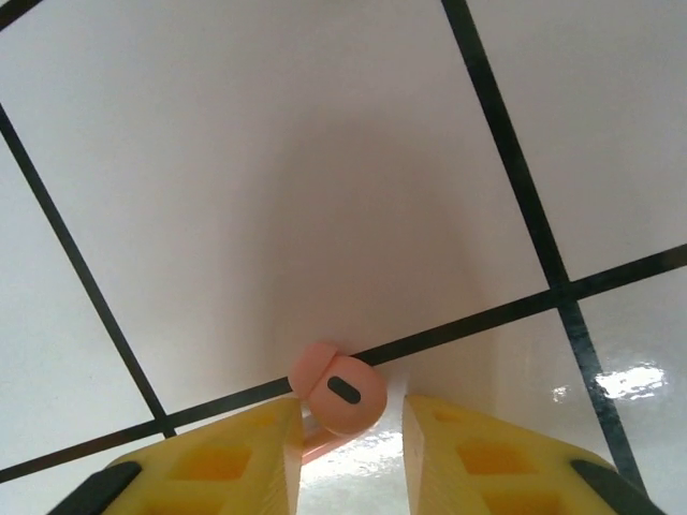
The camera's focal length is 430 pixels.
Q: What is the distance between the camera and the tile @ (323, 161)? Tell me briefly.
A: About 3.4 inches from the camera.
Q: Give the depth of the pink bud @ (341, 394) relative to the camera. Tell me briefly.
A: I'd say 3.5 inches.
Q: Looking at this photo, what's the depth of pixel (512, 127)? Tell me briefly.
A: Somewhere near 3.1 inches.
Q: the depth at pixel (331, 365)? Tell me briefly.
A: Looks like 3.6 inches.
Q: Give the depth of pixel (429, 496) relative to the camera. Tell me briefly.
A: Depth: 2.6 inches.
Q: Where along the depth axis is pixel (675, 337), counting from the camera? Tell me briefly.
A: Estimated at 3.2 inches.
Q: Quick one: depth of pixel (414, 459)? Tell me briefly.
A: Depth: 3.1 inches.
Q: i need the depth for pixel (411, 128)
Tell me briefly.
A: The depth is 3.2 inches.
